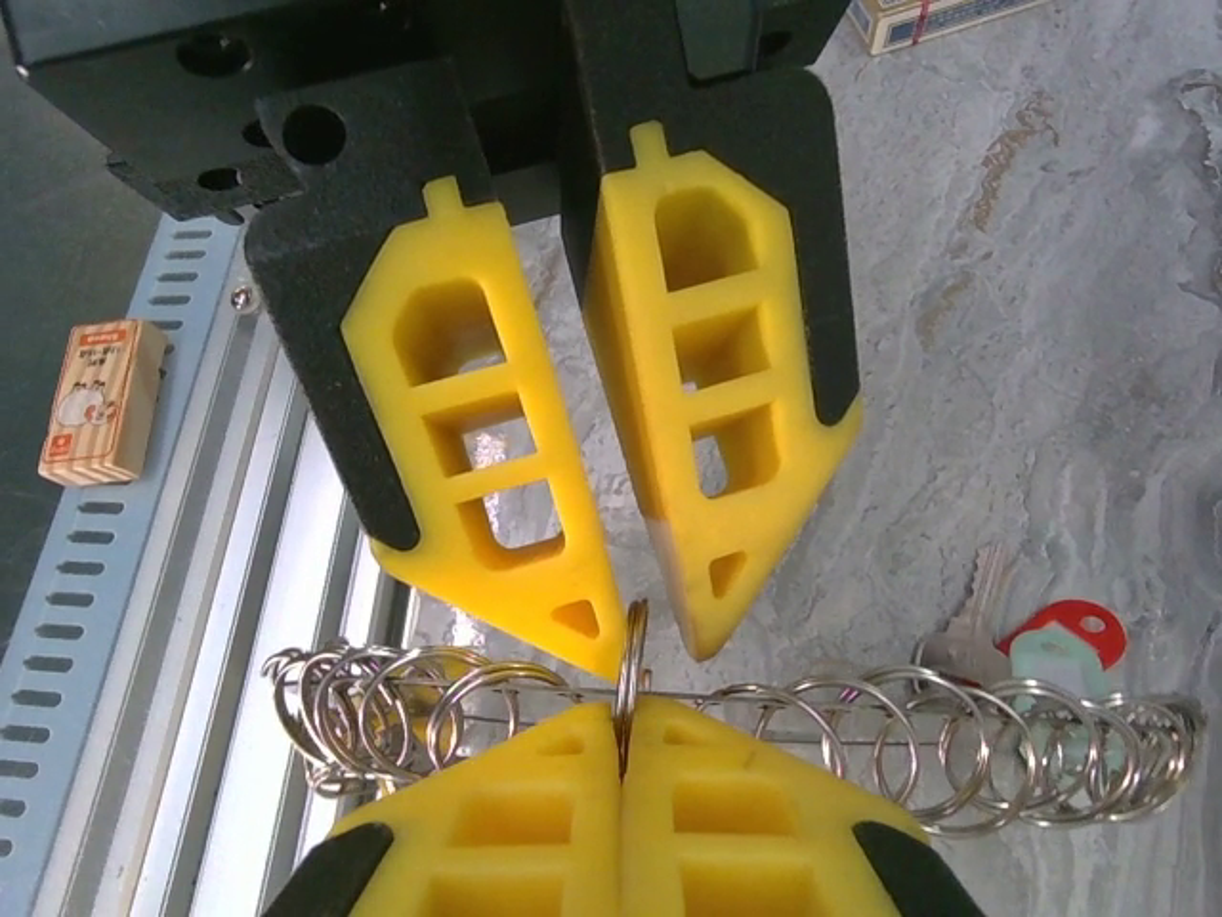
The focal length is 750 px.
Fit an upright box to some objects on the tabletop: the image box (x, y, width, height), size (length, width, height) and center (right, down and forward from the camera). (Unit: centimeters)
- small cardboard box: [38, 319, 130, 166]; [6.0, 3.2, 1.8]; [-18.2, -1.8, 27.1] cm

